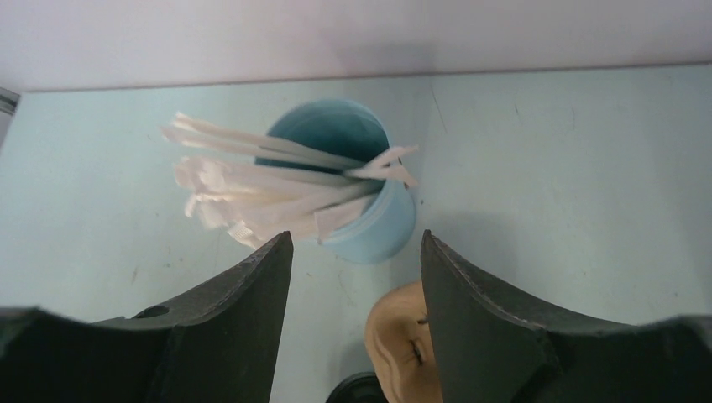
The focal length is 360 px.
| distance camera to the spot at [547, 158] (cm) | 37.0 |
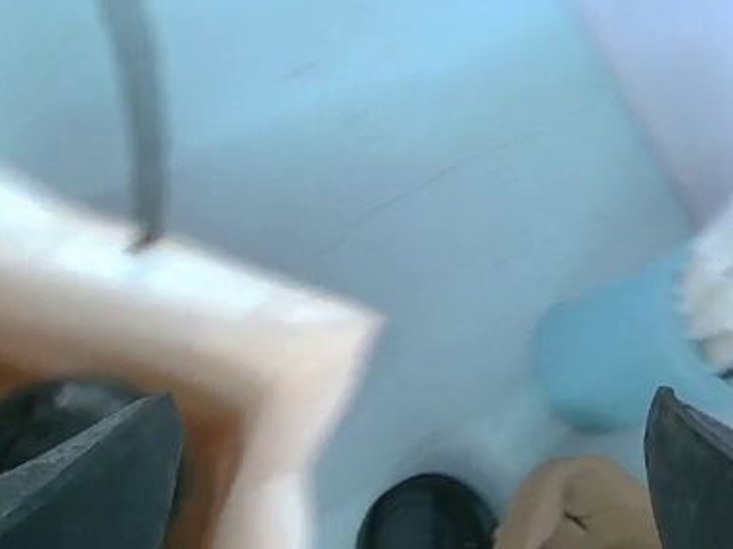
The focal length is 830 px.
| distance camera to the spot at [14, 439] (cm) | 33.9 |
